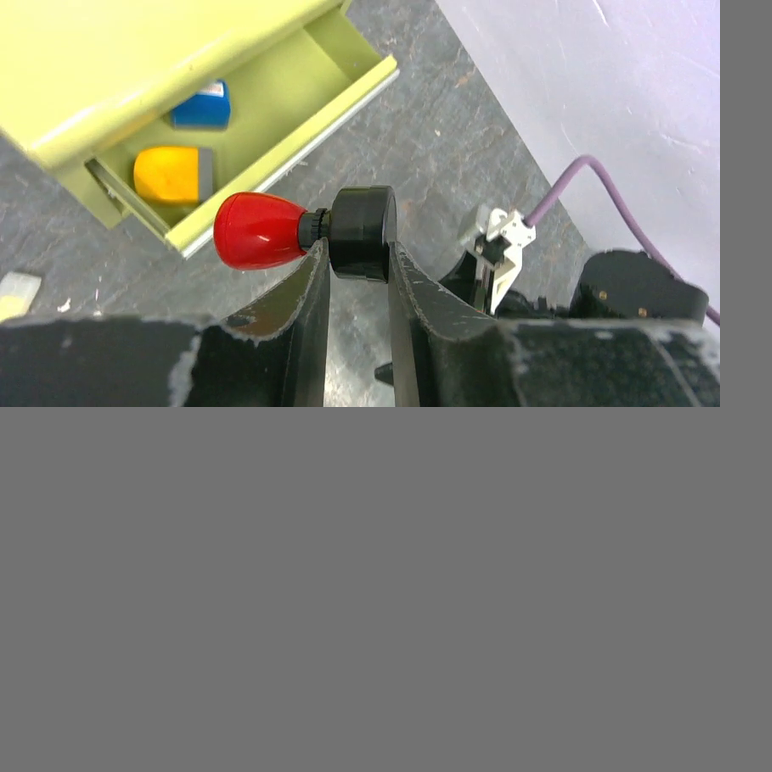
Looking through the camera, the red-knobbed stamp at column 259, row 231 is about 153 mm away.
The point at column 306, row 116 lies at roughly 347 mm from the camera.
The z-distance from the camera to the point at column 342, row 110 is 297 mm.
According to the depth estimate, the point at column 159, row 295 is 330 mm from the camera.
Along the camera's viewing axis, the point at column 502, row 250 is 272 mm out.
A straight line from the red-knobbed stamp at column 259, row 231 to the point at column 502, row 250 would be 190 mm long.
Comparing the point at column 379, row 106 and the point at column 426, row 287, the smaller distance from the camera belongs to the point at column 426, row 287.
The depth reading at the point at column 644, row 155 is 507 mm.
